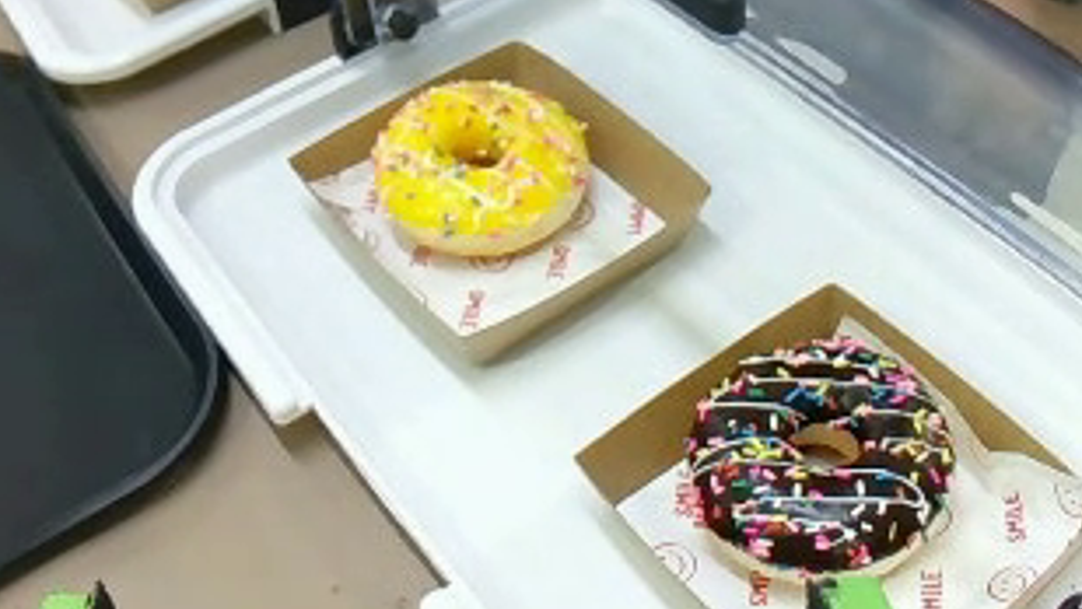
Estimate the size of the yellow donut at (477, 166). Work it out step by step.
Actual span ~ 8.6 cm
Edge pixels: (376, 168), (586, 168)
Apparent span = 586 - 376 = 210 px
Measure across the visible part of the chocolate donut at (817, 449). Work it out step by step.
Actual span ~ 8.9 cm
Edge pixels: (693, 492), (948, 428)
Apparent span = sqrt((948 - 693)**2 + (492 - 428)**2) = 263 px
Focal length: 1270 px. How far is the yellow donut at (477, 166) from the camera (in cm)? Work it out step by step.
Distance = focal length * actual span / apparent span = 1270 * 8.6 / 210 = 52.0 cm
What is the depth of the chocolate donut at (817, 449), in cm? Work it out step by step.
Distance = focal length * actual span / apparent span = 1270 * 8.9 / 263 = 43.0 cm
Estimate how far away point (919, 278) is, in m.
0.498
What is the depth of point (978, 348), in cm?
47.1
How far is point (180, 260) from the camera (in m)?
0.510
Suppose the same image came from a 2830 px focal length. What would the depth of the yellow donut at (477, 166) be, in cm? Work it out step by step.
Distance = focal length * actual span / apparent span = 2830 * 8.6 / 210 = 115.9 cm
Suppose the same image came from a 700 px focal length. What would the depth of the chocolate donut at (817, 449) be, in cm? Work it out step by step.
Distance = focal length * actual span / apparent span = 700 * 8.9 / 263 = 23.7 cm
